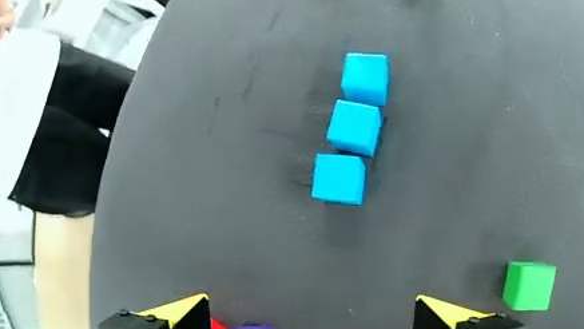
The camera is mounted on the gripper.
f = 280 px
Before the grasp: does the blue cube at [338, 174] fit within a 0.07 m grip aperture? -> Yep
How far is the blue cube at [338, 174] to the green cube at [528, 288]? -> 0.155 m
